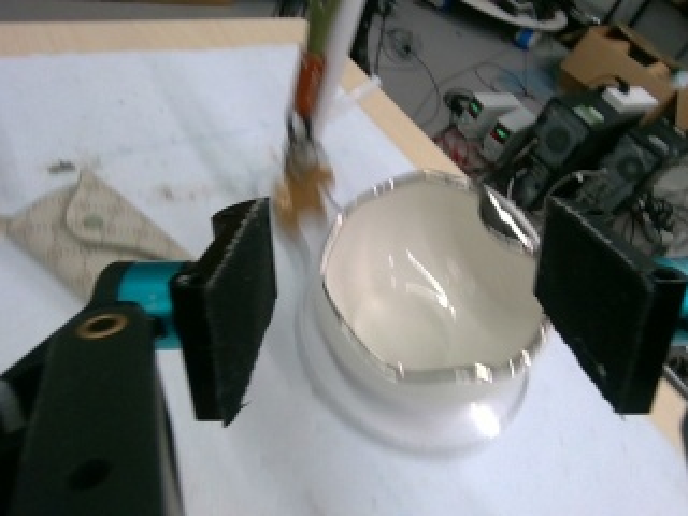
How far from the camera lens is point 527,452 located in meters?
0.294

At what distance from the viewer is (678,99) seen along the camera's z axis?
75.37 inches

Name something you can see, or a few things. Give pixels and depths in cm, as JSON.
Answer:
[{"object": "bowl", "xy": [431, 291], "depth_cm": 31.5}]

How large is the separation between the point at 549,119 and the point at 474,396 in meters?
1.353

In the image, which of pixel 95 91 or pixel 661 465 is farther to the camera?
pixel 95 91

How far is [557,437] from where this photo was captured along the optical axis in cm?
30.6

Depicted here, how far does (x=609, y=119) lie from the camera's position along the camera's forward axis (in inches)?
52.92

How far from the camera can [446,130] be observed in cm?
172.2

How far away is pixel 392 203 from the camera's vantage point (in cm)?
28.5

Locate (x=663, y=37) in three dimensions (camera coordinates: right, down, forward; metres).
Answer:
(1.755, -1.212, 2.454)

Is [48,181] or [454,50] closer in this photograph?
[48,181]

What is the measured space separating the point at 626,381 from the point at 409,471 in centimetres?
22.1

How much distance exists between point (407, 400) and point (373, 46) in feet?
6.632

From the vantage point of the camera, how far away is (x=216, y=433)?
0.838ft

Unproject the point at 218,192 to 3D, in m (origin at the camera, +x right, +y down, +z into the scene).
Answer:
(-0.096, -0.051, 0.366)

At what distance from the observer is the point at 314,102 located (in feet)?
0.971

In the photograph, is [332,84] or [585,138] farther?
[585,138]

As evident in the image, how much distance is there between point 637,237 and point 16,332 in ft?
5.958
